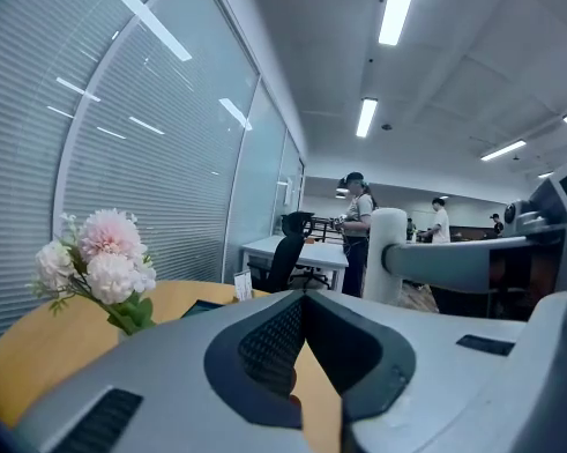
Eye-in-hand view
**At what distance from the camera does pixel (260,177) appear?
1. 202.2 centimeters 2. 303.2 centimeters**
1.

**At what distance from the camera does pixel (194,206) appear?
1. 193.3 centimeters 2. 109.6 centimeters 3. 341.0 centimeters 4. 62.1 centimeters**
2.

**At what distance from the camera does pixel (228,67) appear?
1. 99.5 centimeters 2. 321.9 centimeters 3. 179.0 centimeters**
1.

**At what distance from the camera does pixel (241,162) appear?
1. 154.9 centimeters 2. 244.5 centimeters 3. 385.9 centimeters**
1.

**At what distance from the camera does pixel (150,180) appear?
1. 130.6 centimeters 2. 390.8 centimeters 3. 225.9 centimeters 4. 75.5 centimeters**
4.

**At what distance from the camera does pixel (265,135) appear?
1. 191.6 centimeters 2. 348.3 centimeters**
1.

